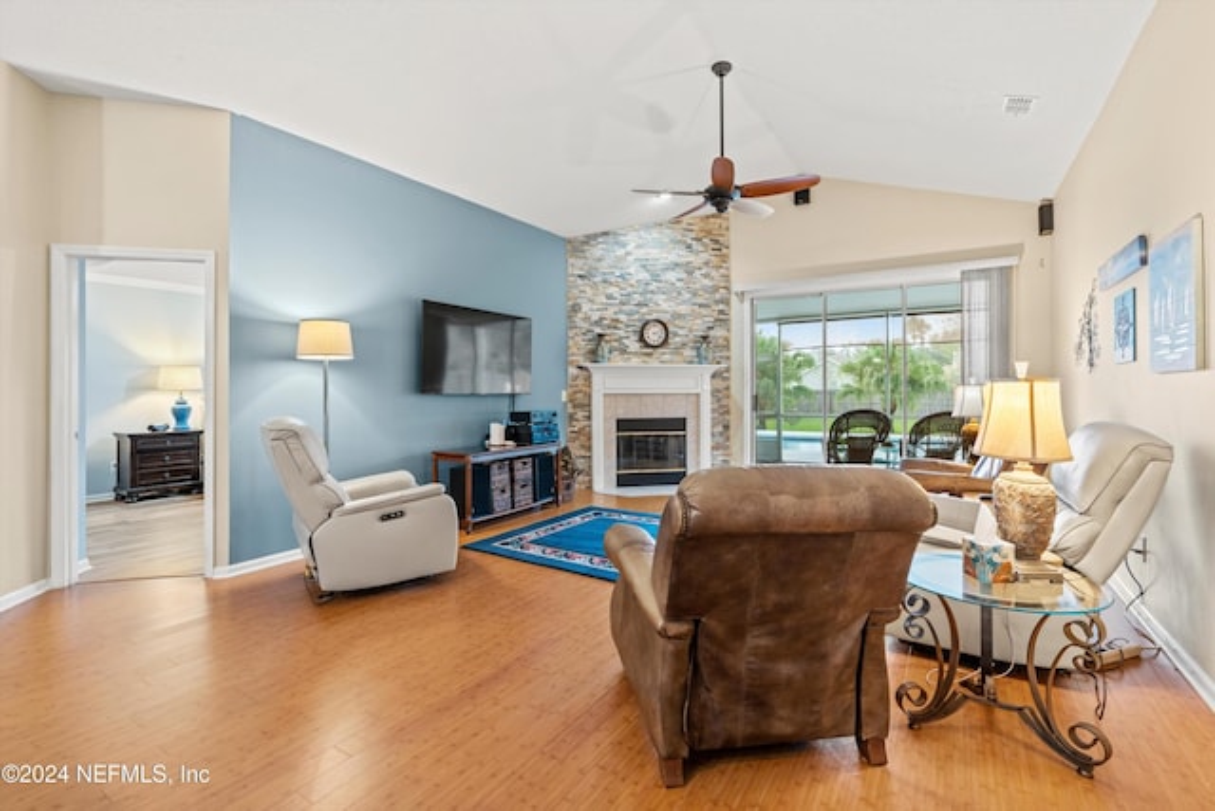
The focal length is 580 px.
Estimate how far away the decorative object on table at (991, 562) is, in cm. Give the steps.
Edges: (962, 559), (1014, 559)
True size ≈ 17.8 cm
Apparent size = 1014 - 962 = 52 px
Distance from the camera = focal length · true size / apparent size = 580 · 17.8 / 52 = 198.5 cm
